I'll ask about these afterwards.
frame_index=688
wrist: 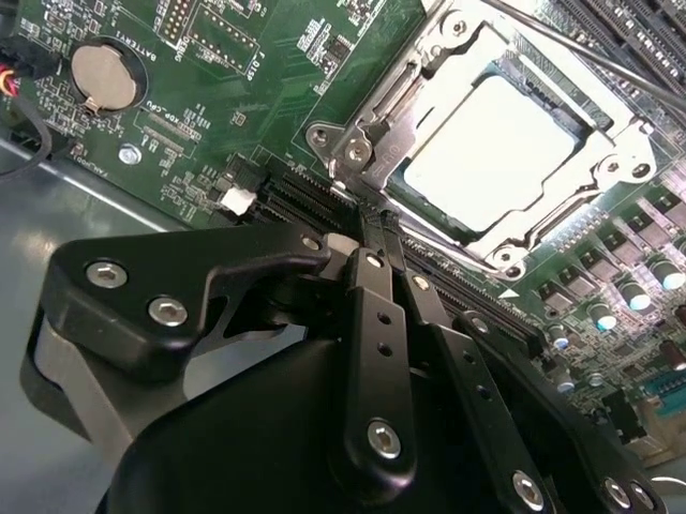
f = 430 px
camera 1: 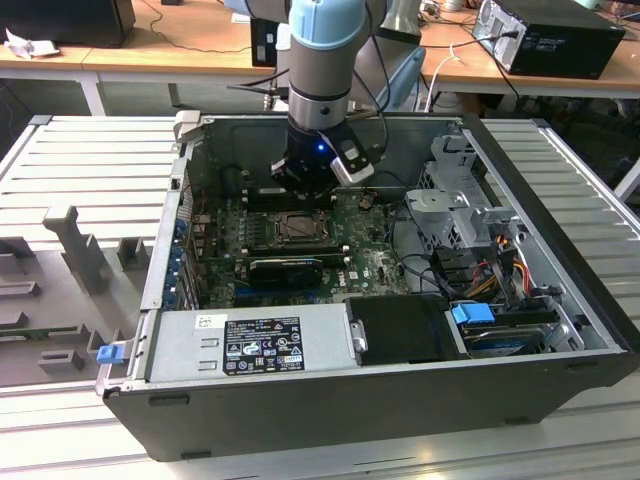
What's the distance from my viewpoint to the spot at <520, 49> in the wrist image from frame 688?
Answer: about 0.121 meters
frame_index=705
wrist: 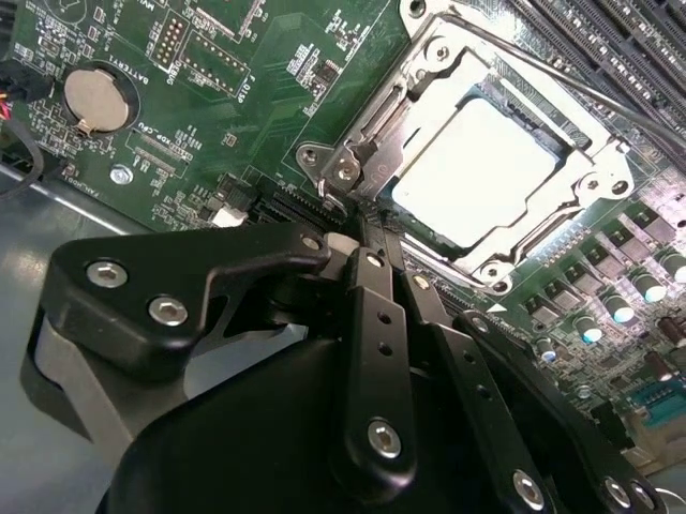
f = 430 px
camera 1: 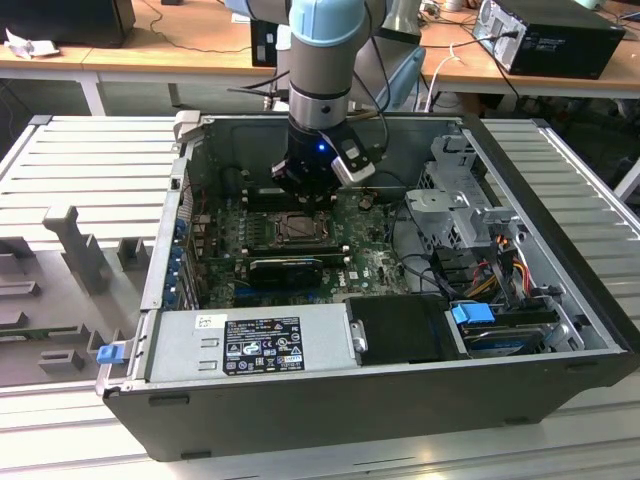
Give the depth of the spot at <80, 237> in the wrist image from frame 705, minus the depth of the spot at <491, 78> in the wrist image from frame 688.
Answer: 0.027 meters
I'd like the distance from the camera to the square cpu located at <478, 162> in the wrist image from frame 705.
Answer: about 0.137 meters
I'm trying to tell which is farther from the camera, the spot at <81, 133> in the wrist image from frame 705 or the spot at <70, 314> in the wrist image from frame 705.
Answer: the spot at <81, 133> in the wrist image from frame 705
